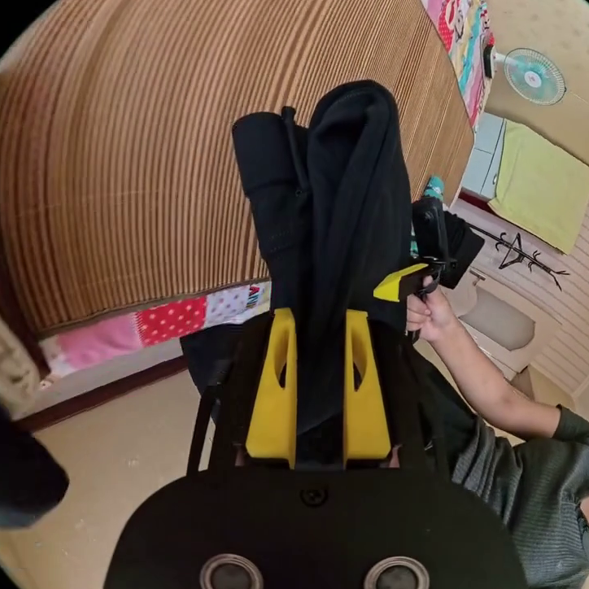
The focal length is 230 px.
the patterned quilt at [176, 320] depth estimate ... 12.4 in.
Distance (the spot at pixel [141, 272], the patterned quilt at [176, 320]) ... 3.7 in.
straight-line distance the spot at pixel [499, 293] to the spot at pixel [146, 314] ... 97.9 in.
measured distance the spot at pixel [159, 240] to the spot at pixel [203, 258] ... 2.7 in.
